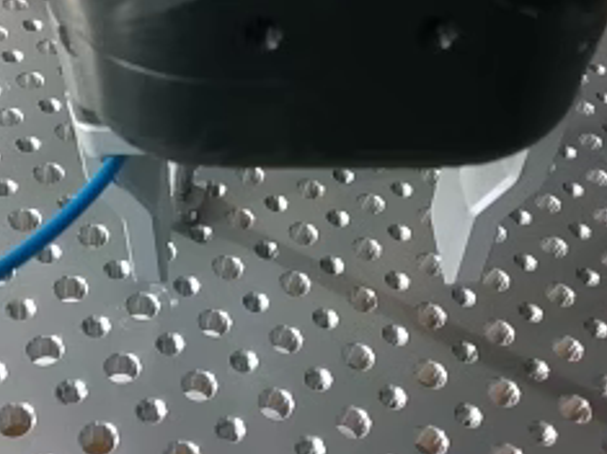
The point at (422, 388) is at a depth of 0.212 m.
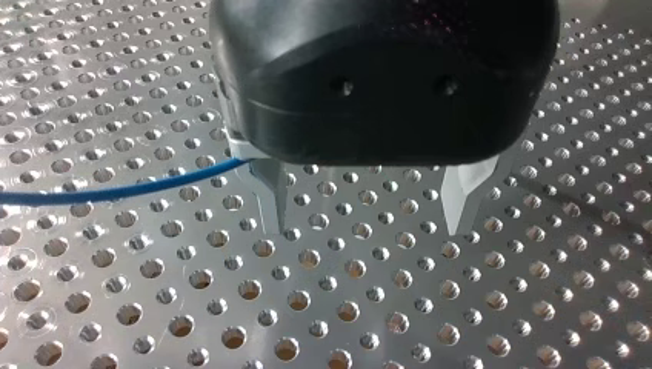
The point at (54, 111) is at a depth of 0.235 m.
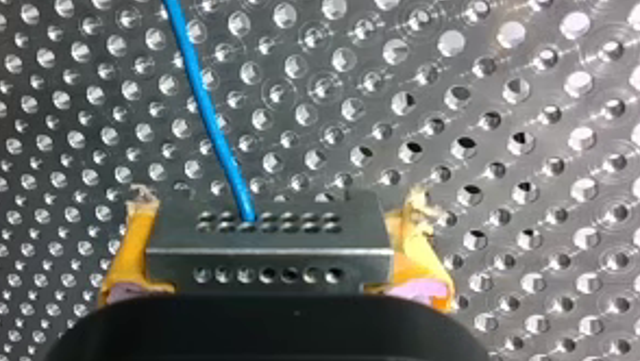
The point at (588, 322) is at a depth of 0.272 m.
